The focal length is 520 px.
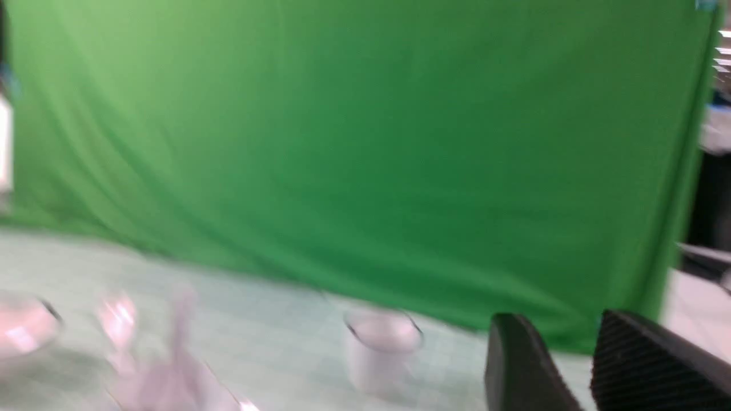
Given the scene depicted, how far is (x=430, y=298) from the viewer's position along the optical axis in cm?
72.8

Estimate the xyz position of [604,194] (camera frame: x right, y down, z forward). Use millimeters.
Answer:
(286, -26, 651)

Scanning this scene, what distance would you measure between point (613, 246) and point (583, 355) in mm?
152

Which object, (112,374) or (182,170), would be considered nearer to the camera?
(112,374)

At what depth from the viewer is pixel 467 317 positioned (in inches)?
28.33

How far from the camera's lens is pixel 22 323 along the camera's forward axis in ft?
1.784

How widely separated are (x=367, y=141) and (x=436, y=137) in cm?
9.6

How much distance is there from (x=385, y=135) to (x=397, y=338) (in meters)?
0.288

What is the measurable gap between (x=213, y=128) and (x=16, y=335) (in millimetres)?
374

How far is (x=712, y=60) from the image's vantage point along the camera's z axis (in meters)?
0.596

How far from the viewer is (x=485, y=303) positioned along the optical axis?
710 mm

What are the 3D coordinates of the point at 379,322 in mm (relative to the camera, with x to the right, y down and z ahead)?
(4, 118, 567)

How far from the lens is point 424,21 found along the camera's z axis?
66.7 cm

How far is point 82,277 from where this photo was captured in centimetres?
74.4

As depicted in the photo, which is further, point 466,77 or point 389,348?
point 466,77

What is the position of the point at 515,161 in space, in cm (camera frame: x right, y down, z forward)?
(18.1, -7.0, 67.0)

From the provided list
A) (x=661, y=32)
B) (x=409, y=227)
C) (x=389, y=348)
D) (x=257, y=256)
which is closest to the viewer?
(x=389, y=348)

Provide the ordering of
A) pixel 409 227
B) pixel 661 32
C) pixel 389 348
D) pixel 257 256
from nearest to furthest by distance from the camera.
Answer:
1. pixel 389 348
2. pixel 661 32
3. pixel 409 227
4. pixel 257 256

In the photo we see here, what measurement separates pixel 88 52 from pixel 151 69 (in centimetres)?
12.1

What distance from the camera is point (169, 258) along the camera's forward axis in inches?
32.82

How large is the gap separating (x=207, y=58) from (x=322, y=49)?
0.597 feet

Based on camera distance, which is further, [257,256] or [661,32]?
[257,256]

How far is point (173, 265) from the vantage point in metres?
0.815
